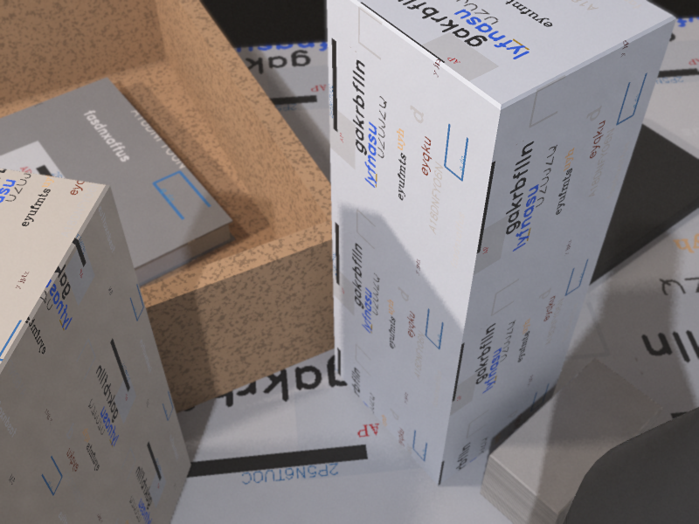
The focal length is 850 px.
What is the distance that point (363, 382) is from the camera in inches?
14.50

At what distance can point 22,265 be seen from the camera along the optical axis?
217 millimetres

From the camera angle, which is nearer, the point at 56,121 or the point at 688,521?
the point at 688,521

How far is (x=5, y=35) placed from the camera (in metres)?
0.486

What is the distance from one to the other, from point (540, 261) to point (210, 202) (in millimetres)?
213

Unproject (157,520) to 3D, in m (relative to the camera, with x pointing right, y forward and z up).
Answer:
(-0.073, 0.327, -0.099)

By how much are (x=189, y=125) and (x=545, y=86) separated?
1.067 ft

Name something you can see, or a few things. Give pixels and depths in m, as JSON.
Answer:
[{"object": "block", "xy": [564, 444], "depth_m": 0.329}]

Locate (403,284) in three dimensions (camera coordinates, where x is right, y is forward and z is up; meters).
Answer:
(0.018, 0.293, -0.008)

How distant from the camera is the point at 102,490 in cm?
26.8

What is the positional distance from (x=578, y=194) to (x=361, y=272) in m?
0.089

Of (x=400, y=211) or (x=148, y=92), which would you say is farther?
(x=148, y=92)

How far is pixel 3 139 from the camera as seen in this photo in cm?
47.2

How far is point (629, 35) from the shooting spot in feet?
0.740

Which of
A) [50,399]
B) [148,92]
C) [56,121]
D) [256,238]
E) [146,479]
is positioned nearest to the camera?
[50,399]

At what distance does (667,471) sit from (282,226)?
278mm

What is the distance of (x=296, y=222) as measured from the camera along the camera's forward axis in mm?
397

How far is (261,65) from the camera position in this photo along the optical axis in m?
0.546
